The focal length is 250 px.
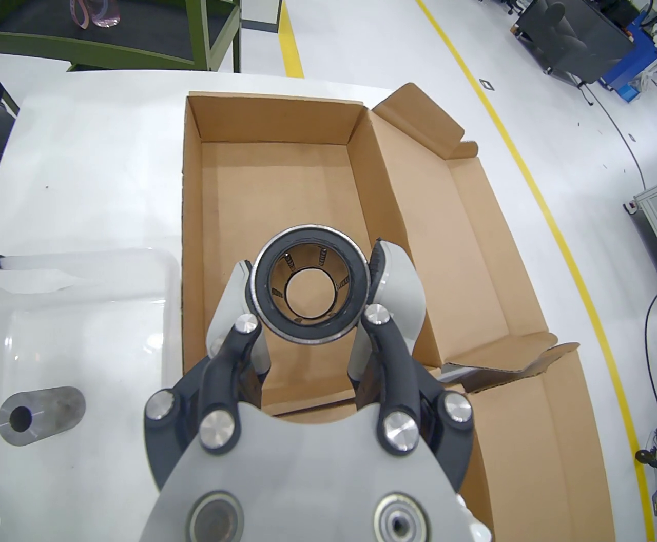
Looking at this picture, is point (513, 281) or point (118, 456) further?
point (513, 281)

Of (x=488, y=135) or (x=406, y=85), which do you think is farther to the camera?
(x=488, y=135)

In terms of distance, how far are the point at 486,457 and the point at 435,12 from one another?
3298mm

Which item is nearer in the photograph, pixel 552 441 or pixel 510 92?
pixel 552 441

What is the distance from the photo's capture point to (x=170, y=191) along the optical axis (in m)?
0.290

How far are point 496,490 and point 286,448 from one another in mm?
260

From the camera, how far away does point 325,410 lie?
0.608 ft

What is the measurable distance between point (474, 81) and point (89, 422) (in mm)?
2597

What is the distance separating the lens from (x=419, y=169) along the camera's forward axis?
1.099 feet

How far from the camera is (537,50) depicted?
235.9 cm

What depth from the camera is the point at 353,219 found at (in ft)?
1.066

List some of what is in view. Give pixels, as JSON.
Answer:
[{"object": "ring-shaped bearing", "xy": [310, 287]}, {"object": "grey cylinder", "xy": [41, 416]}]

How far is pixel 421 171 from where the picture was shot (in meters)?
0.337

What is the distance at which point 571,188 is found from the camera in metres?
1.620

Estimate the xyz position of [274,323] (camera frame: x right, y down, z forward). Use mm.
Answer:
(-20, 26, 102)

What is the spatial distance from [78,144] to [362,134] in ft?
1.177

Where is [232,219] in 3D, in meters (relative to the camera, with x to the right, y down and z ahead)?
(-0.106, -0.049, 0.290)

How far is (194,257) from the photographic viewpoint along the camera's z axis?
234 mm
